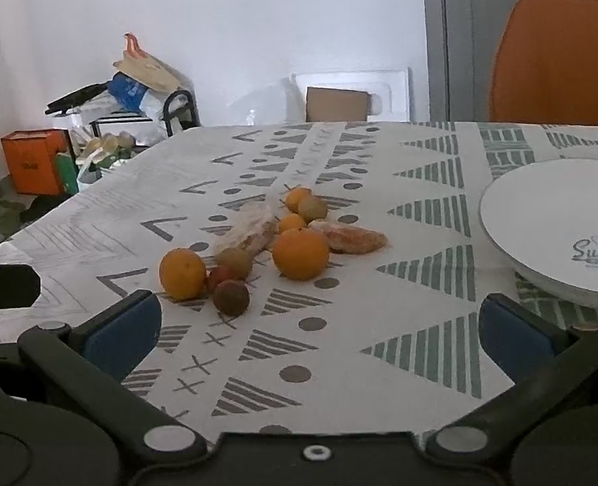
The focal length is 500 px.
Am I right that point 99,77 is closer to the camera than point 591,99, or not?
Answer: no
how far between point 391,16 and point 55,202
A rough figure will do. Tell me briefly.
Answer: Close to 1.9 m.
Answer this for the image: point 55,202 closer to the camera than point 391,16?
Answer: no
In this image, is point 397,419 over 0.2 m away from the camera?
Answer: yes
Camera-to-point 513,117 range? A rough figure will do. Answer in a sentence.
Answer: It's about 0.7 m away.
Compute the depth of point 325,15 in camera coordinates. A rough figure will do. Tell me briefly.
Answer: Approximately 1.7 m.
